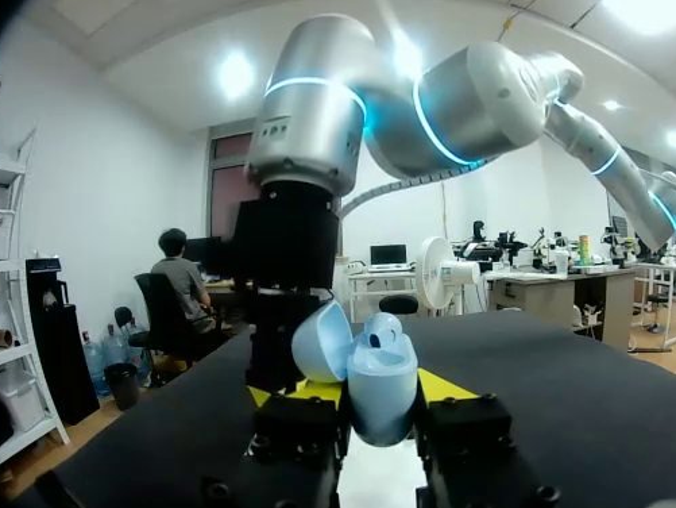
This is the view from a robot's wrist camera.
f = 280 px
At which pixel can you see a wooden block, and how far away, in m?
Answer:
no wooden block in view
Tell me if the point at (x=512, y=370) is nearer to the camera than 0.53 m.
Answer:
yes
What's the camera's distance to the earbud case, in m? Leave out the unit.
Answer:
0.09
